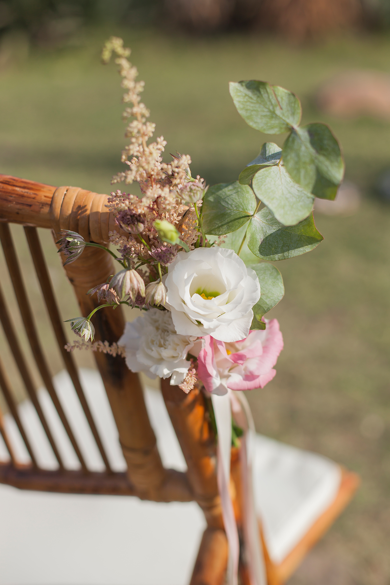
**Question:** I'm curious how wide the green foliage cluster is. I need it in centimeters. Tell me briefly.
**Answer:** In reality, the green foliage cluster is 8.0 cm wide.

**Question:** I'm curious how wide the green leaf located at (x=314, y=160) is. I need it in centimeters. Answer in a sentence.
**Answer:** In reality, the green leaf located at (x=314, y=160) is 4.8 cm wide.

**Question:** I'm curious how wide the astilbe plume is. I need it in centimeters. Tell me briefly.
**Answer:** In reality, the astilbe plume is 5.8 cm wide.

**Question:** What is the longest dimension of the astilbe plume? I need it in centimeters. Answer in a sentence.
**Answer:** Taking its longest dimension, the astilbe plume measures about 16.1 cm.

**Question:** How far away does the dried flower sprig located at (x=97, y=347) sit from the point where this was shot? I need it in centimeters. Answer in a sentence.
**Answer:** The estimated depth of the dried flower sprig located at (x=97, y=347) from the camera is 58.6 cm.

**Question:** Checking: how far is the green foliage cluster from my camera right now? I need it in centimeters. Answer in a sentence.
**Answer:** The green foliage cluster is at a depth of 48.9 cm.

